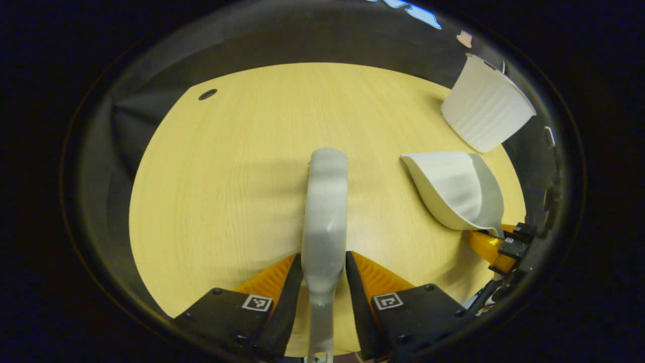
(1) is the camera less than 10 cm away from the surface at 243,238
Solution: no
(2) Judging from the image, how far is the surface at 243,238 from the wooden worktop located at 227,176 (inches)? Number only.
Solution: 3.3
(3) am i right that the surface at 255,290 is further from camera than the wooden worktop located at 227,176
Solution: no
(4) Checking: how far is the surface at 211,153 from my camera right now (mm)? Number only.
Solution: 181
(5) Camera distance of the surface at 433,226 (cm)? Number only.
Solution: 16.6
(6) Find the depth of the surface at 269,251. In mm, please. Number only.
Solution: 145
